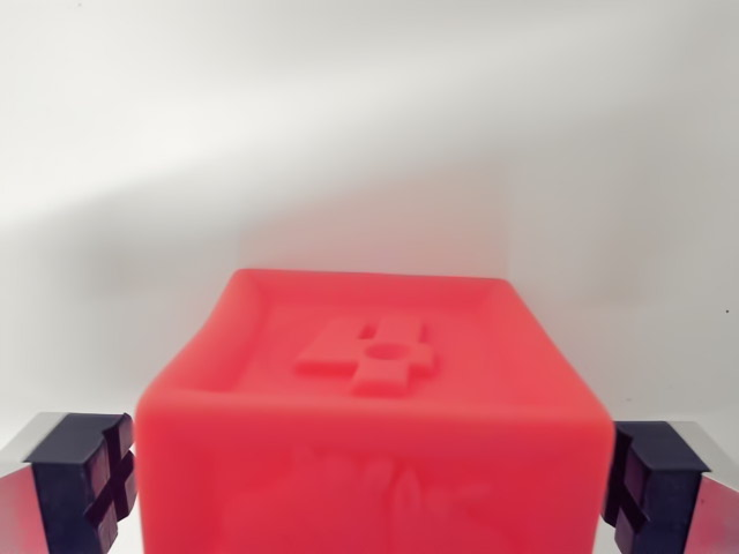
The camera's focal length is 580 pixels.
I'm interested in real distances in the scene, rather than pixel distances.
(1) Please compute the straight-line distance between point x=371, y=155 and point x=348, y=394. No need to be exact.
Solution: Approximately 2 inches.
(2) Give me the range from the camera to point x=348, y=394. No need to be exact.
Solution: Approximately 3 inches.
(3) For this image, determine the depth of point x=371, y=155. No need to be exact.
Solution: Approximately 4 inches.
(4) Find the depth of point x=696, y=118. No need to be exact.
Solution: Approximately 4 inches.
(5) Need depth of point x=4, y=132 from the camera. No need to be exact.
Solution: Approximately 4 inches.
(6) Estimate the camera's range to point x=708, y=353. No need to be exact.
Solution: Approximately 5 inches.
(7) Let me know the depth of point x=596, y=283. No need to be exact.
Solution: Approximately 5 inches.
